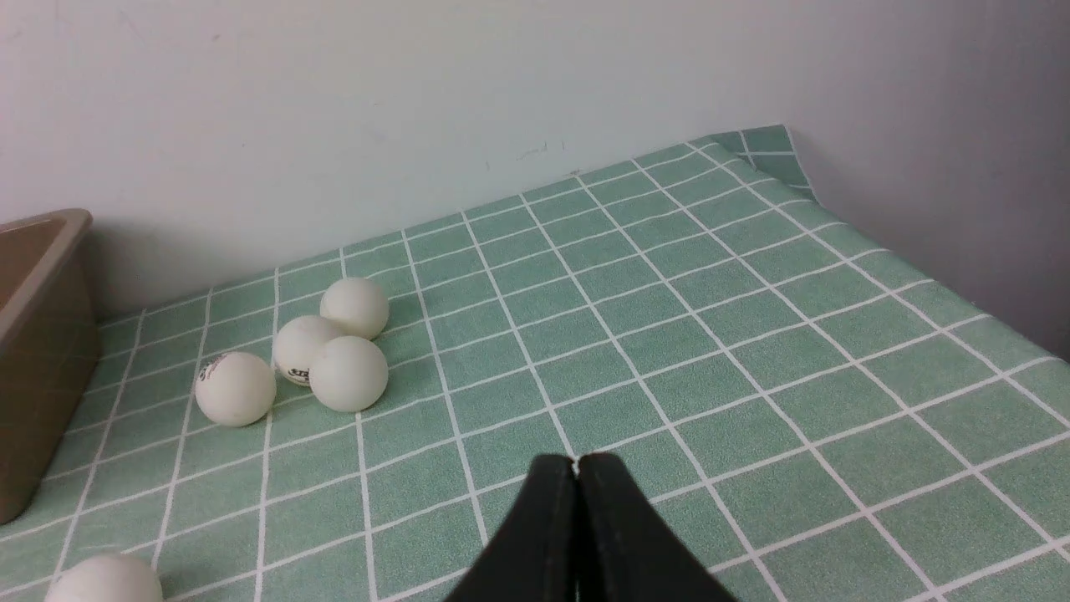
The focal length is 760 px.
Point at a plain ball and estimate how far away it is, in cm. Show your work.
Position in the image: (306, 333)
Opposite edges: (282, 374), (321, 317)
Span in pixels = √((321 - 282)² + (374 - 317)²) = 69 px
True span ≈ 3.7 cm
Depth = focal length · true span / span in pixels = 760 · 3.7 / 69 = 40.8 cm
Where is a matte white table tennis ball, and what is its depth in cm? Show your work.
Position in the image: (236, 379)
Opposite edges: (235, 352), (235, 425)
Span in pixels = 425 - 352 = 73 px
True span ≈ 3.9 cm
Depth = focal length · true span / span in pixels = 760 · 3.9 / 73 = 40.6 cm
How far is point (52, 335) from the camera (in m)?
0.442
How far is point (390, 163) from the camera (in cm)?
56.9
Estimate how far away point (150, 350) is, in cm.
51.2
